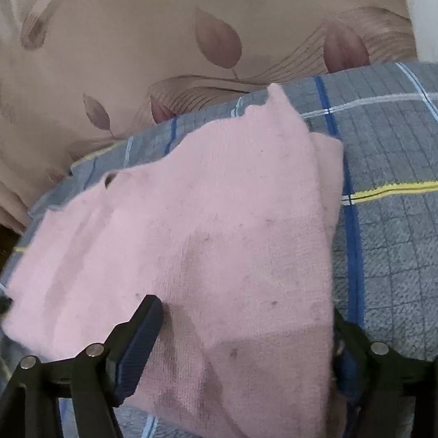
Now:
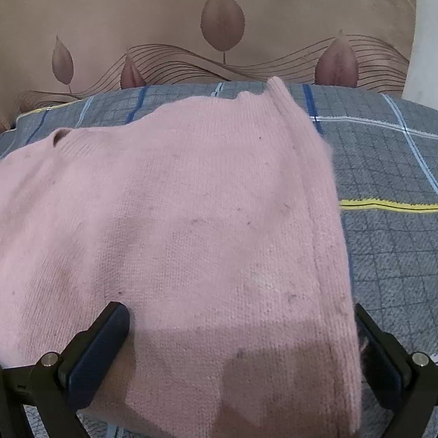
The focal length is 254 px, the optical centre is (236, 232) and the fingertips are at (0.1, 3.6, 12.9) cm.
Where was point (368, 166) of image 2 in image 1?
[383, 149]
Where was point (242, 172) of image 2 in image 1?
[242, 189]
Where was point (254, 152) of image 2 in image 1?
[252, 167]
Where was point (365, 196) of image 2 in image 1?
[380, 184]
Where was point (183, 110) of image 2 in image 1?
[198, 138]
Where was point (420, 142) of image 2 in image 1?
out of view
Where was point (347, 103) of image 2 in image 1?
[359, 85]
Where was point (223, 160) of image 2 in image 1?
[227, 183]
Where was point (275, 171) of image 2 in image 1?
[268, 183]
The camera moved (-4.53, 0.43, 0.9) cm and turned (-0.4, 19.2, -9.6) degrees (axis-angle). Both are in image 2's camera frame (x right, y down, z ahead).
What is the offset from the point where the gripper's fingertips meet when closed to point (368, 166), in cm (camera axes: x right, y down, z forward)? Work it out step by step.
Same point in image 1: (383, 149)
Lens distortion: too large to triangulate
Depth ≈ 18.3 cm
Right of the camera ≈ 10.9 cm
Down from the camera ≈ -5.4 cm
From the fingertips = (right, down, depth) - fingertips = (10.9, -5.4, 18.3) - (0.1, 3.6, 12.9) = (10.8, -9.0, 5.4) cm
Between the fingers? no
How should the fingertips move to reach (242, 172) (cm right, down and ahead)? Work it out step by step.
Same point in image 1: (242, 189)
Lens distortion: small
With the camera's turn undone = (242, 189) rotated by (0.4, -19.2, 9.6) degrees = (162, 179)
Shift in x = 162 - 242 = -80 px
Pixels from centre = 162 - 236 = -74 px
Depth = (focal length * move right - pixels from centre * move ahead) / shift = (254 * (-4.53) - (-74) * 0.9) / (-80) = (-1150.62 - (-66.6)) / (-80) = -1084.02 / (-80) = 13.6 cm
Right of the camera = (x - centre x) * depth / focal length = (242 - 236) * 13.6 / 254 = 0.3 cm
Down from the camera = (y - centre y) * depth / focal length = (172 - 232) * 13.6 / 254 = -3.2 cm
From the fingertips = (right, down, depth) - fingertips = (0.3, -3.2, 13.6) - (0.1, 3.6, 12.9) = (0.2, -6.8, 0.7) cm
Between the fingers? no
